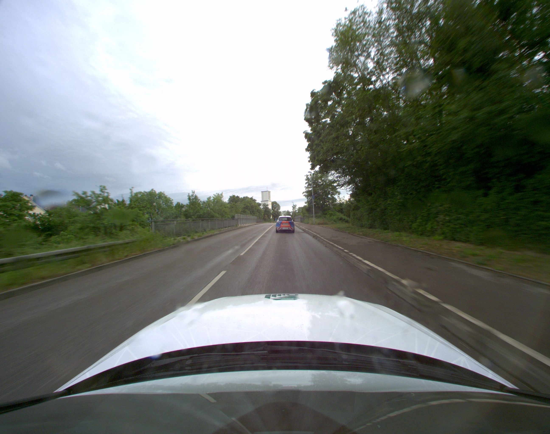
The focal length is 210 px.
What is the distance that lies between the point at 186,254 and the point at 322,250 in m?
5.70

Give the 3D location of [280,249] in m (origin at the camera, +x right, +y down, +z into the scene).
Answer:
(0.07, 1.49, 9.34)

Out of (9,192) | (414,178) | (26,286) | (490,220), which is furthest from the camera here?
(9,192)

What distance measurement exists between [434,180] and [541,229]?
21.4ft

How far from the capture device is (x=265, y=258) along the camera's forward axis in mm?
7212

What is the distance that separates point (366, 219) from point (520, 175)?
9908mm

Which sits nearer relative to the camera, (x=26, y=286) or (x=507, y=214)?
(x=26, y=286)

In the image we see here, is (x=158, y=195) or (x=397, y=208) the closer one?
(x=397, y=208)

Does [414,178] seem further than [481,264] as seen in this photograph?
Yes

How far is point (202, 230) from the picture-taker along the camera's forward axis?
57.0 ft

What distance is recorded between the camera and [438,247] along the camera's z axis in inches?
273

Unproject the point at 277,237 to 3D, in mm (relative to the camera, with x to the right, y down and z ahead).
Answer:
(-81, 1487, 14644)

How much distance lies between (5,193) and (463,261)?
152 feet

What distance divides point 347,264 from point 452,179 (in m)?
6.28

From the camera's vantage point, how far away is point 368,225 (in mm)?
14934

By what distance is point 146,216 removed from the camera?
12130mm

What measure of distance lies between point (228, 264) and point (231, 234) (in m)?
10.7

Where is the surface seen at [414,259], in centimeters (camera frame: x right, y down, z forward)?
(394, 124, 597)

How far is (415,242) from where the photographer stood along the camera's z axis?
26.0 ft

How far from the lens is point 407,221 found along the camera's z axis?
10.6 metres

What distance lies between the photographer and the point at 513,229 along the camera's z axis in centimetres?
585

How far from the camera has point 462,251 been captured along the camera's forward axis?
228 inches

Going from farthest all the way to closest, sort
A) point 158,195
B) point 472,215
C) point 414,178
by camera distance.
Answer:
point 158,195 → point 414,178 → point 472,215
